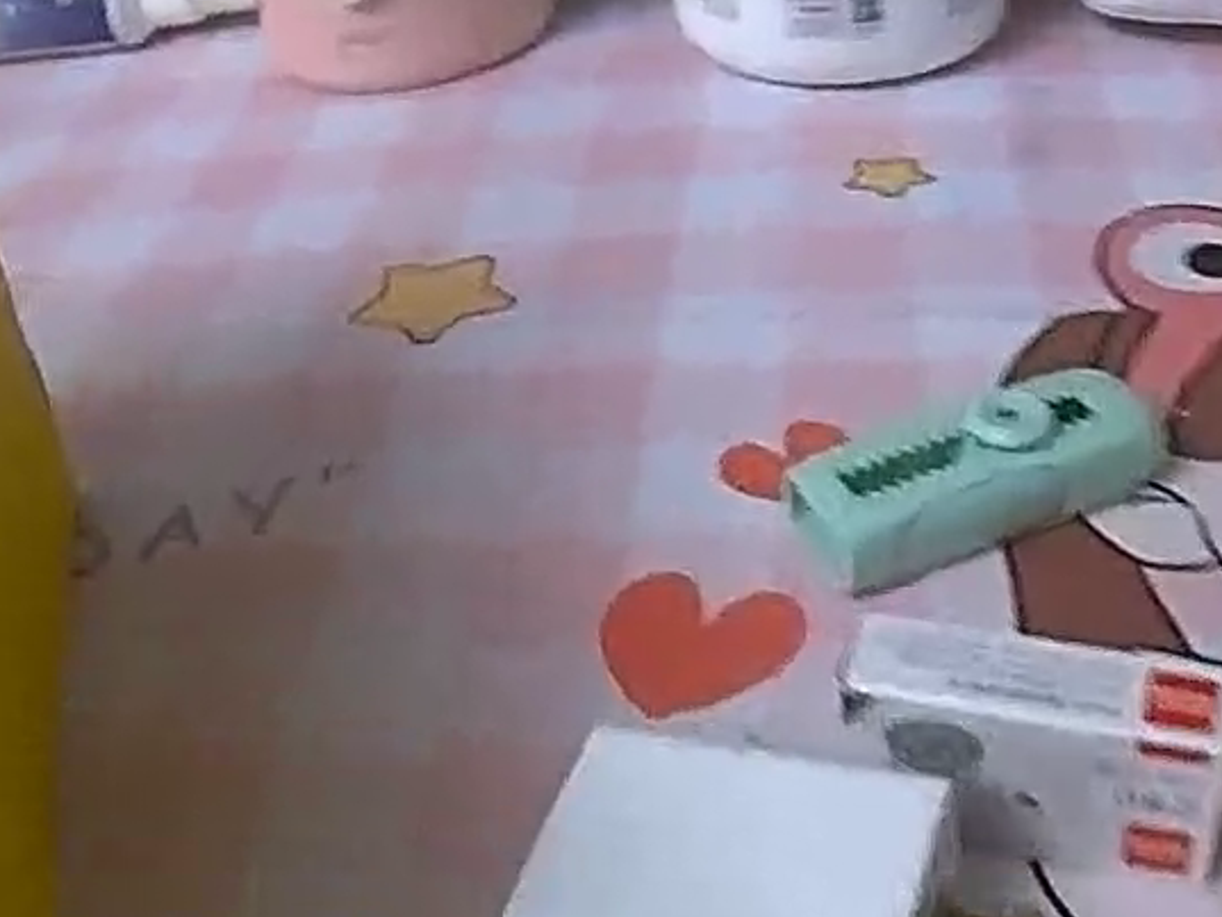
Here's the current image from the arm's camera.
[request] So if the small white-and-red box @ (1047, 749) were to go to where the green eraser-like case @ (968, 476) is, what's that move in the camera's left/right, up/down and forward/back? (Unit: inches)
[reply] Left 0.2in / up 1.6in / forward 2.3in
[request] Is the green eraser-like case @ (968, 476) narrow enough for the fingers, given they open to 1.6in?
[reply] Yes
